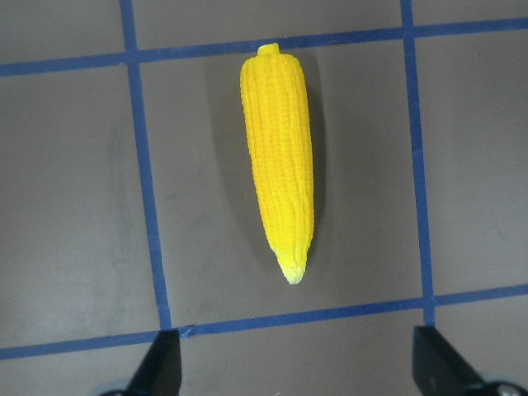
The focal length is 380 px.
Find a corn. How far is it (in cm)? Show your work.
Location: (280, 157)
Edge pixels: (267, 45), (299, 282)
Span in the image = sqrt((299 - 267)^2 + (282 - 45)^2) = 239 px
Real span: about 19.1 cm
Depth = focal length * real span / span in the image = 380 * 19.1 / 239 = 30.4 cm
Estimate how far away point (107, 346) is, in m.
0.339
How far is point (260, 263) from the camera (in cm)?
34.1
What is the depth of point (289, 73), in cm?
28.7
